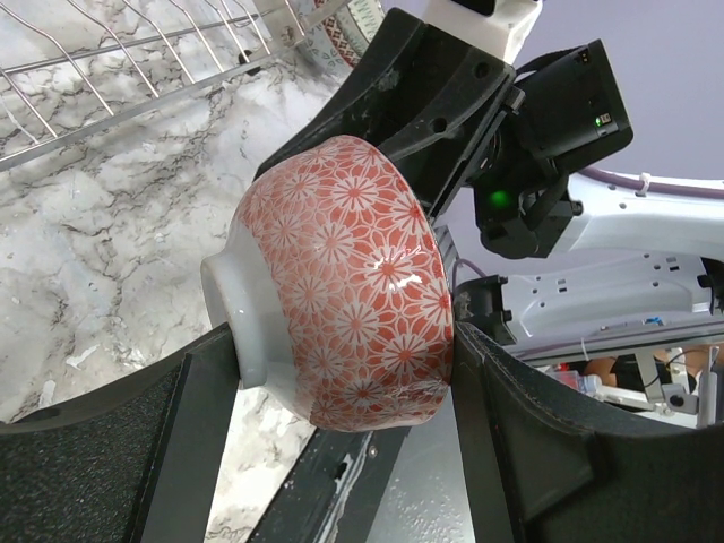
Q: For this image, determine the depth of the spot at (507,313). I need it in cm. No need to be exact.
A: Roughly 50 cm.
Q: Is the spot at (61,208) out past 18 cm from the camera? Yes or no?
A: Yes.
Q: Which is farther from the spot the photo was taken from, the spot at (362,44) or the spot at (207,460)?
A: The spot at (362,44).
